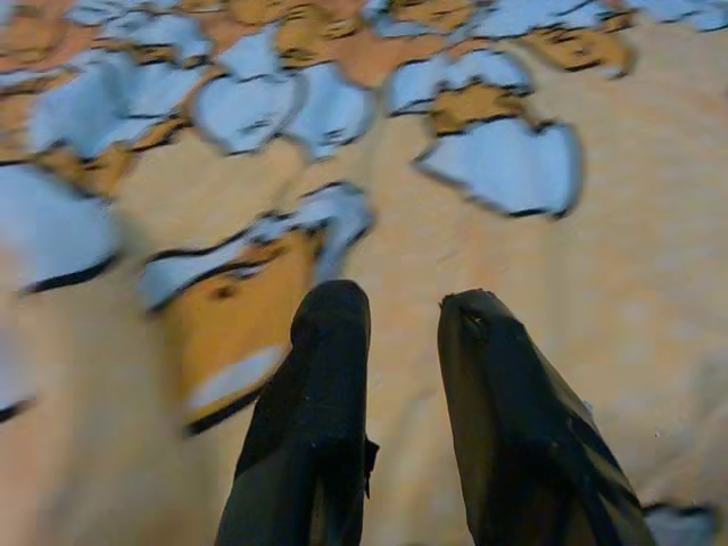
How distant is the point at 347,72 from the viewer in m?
0.455

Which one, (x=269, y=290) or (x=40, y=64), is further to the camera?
(x=40, y=64)

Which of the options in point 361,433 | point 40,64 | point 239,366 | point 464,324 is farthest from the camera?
point 40,64

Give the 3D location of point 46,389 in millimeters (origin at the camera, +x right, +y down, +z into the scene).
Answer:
(-138, 49, 199)

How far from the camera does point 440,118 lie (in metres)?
0.384

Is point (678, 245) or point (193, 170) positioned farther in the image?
point (193, 170)

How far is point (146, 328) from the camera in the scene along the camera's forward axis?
0.238 meters

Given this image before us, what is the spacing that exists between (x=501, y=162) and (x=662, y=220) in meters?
0.113

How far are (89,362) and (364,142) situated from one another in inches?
9.78

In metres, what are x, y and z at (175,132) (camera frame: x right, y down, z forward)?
(-0.165, -0.122, 0.399)

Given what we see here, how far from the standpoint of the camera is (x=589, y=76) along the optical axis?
419mm

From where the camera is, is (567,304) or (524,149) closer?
(567,304)

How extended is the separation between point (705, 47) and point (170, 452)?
56.1 cm

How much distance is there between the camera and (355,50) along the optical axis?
48.8 cm

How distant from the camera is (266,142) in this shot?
1.239 ft

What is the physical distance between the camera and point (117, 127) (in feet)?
1.355

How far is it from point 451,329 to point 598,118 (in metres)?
0.355

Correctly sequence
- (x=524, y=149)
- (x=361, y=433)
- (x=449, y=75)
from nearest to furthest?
(x=361, y=433) → (x=524, y=149) → (x=449, y=75)

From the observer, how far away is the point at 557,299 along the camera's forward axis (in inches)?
10.16

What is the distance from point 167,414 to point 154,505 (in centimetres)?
3.8

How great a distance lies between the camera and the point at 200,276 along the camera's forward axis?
0.902 ft

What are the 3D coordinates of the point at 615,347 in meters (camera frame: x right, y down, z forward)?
(0.126, 0.037, 0.235)
